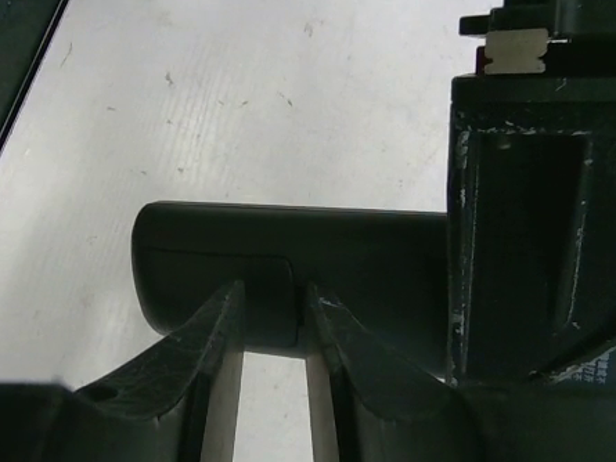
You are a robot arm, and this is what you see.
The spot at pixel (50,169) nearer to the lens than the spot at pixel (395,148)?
yes
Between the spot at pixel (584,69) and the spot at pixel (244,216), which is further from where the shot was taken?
the spot at pixel (244,216)
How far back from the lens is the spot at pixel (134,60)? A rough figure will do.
about 31 cm
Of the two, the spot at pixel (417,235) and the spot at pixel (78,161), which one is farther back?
the spot at pixel (78,161)
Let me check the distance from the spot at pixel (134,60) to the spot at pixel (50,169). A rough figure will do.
about 8 cm
